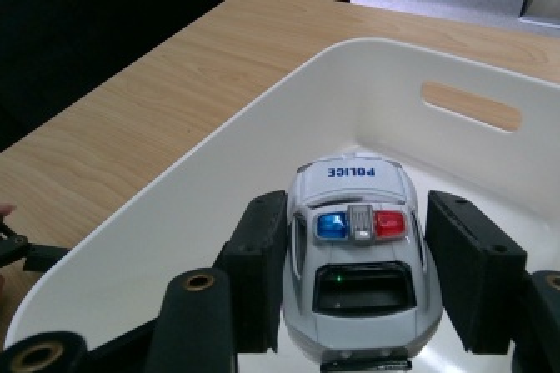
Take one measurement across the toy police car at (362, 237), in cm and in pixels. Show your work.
Actual size ≈ 5.1 cm
Opposite edges: (362, 155), (362, 360)
Apparent size = 360 − 155 = 205 px
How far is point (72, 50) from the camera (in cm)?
103.2
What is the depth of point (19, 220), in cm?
32.3
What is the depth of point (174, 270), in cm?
22.8
